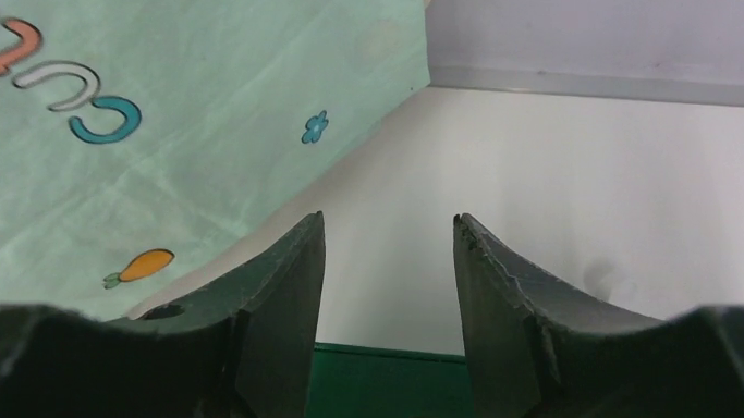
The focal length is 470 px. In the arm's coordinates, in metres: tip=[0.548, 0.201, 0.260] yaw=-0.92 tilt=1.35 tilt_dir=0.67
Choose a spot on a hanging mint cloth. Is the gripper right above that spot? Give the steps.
Hanging mint cloth: pixel (153, 69)
Where the gripper would land: (414, 328)
Gap right in the picture ≈ -0.099 m
Gap up in the picture ≈ 0.073 m
Picture right, in the arm's axes = (cos(yaw), sin(yaw)) = (cos(-0.92), sin(-0.92)) = (0.606, -0.796)
Picture up, in the arm's axes = (-sin(yaw), cos(yaw)) = (0.796, 0.606)
Move = gap right * picture right + gap up * picture up = -0.099 * (0.606, -0.796) + 0.073 * (0.796, 0.606) = (-0.002, 0.123) m
Target = tip + move = (0.548, 0.201) + (-0.002, 0.123) = (0.546, 0.324) m
Length of the move = sqrt((-0.002)^2 + 0.123^2) = 0.123 m
Lined up (within 0.02 m)? 0.123 >= 0.02, so no
